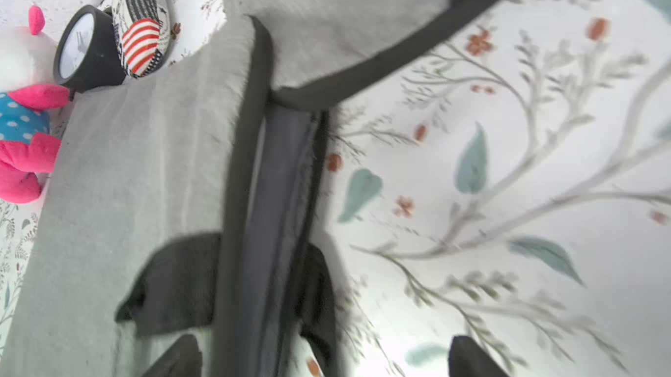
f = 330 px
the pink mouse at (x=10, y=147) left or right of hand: left
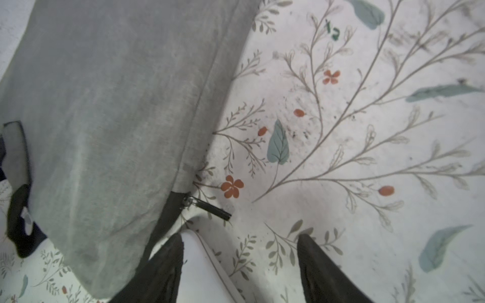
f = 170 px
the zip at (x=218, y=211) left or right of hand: left
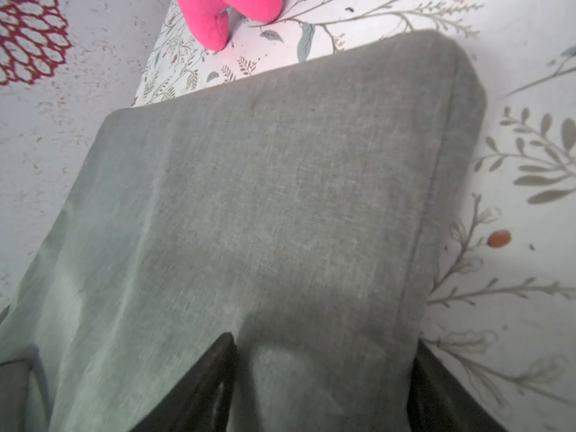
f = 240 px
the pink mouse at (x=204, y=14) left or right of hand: left
